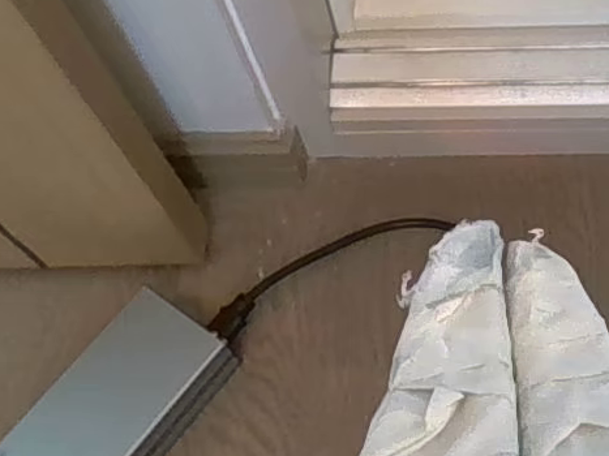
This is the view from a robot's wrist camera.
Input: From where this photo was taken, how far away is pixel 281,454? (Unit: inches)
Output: ~28.4 in
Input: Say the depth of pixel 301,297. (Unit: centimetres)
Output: ~79.6 cm
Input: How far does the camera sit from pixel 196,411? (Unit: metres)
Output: ~0.745 m
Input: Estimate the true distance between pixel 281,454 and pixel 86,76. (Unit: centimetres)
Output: ~34.2 cm
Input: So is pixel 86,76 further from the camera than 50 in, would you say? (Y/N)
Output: N
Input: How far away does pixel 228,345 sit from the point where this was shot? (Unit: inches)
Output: ~28.6 in
